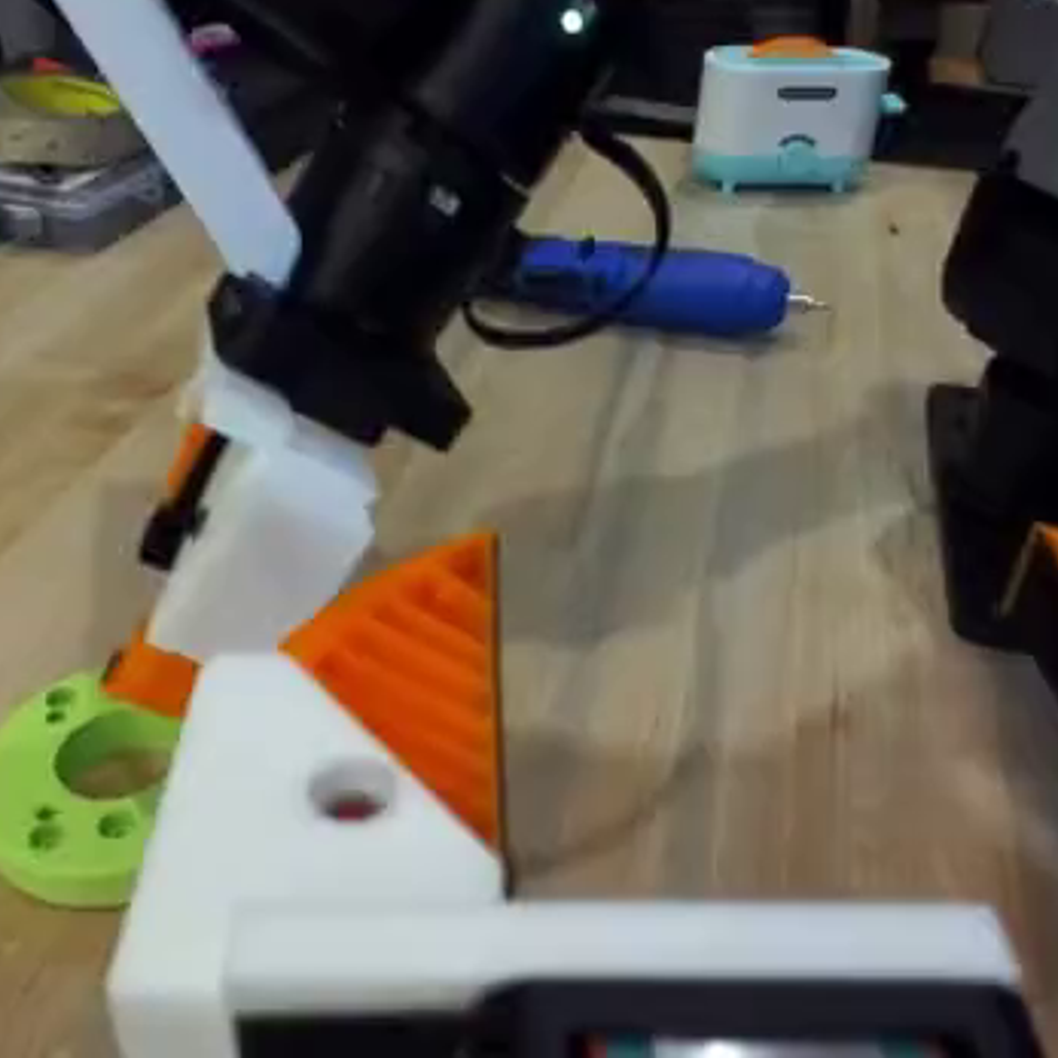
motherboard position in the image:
not visible
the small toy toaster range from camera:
81.1 cm
